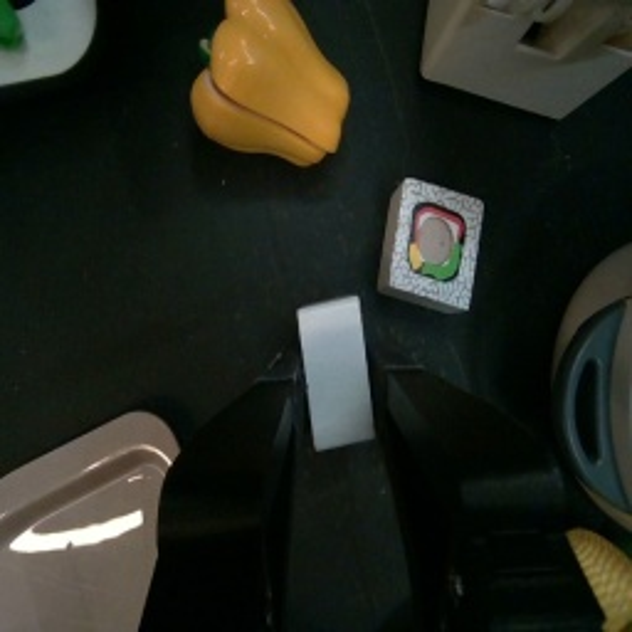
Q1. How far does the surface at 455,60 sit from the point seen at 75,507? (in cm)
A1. Measured in 3D, the distance from the point seen at 75,507 to the surface at 455,60 is 22.2 centimetres.

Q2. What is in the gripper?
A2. A plain white rectangular block is between the gripper's fingers.

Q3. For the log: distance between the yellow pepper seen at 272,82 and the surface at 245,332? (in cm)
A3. Taking depth into account, the yellow pepper seen at 272,82 and the surface at 245,332 are 8.0 centimetres apart.

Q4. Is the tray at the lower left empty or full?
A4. Looks empty

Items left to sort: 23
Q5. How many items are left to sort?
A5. There are 23 items left to sort.

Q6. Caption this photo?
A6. A robot gripper works over a dark table scattered with toy food and containers.

